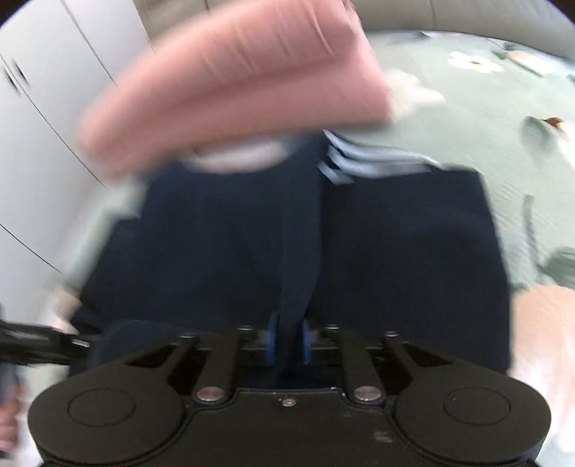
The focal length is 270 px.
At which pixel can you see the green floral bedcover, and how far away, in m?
(485, 108), 0.315 m

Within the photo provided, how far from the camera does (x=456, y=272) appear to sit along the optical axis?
0.548ft

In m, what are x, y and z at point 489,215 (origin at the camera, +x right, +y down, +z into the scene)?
(0.181, -0.033, 0.199)

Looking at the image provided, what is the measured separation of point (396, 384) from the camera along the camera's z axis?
0.067m

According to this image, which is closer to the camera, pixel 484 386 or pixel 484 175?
pixel 484 386

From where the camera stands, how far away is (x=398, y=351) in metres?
0.075

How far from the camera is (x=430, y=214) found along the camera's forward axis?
8.41 inches

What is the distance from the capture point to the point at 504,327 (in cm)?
12.9

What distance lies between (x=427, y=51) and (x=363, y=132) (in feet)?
1.523

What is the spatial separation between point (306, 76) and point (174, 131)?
23.2cm

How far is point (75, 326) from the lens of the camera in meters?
0.268

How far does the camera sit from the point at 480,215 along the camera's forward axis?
20.0 cm

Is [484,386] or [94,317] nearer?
[484,386]

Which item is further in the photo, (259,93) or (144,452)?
(259,93)

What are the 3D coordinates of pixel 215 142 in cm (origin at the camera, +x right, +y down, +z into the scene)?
(-12.2, -17.0, 38.6)

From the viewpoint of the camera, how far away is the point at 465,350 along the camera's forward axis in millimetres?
132

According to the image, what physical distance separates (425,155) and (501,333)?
9.62 inches

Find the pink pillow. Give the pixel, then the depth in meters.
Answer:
(234, 79), 0.297 meters

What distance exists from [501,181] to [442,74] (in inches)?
13.18
